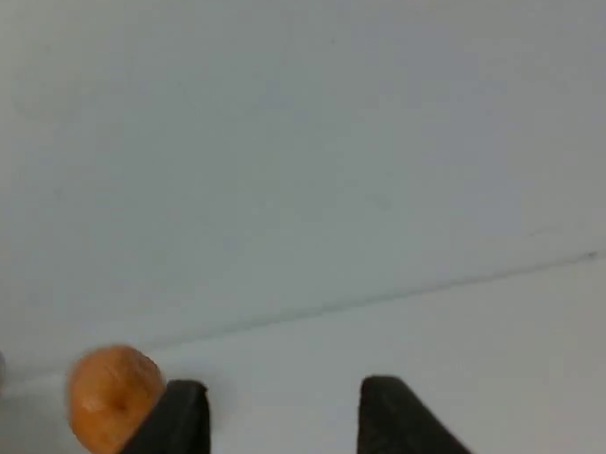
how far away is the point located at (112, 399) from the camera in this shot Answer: 46.4 cm
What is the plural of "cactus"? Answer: Cacti or cactuses
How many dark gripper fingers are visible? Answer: Two
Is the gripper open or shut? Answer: Open
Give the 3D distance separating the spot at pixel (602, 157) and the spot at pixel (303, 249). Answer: 21.6 cm
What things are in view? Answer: A round orange-brown object, dark gripper fingers, a white surface
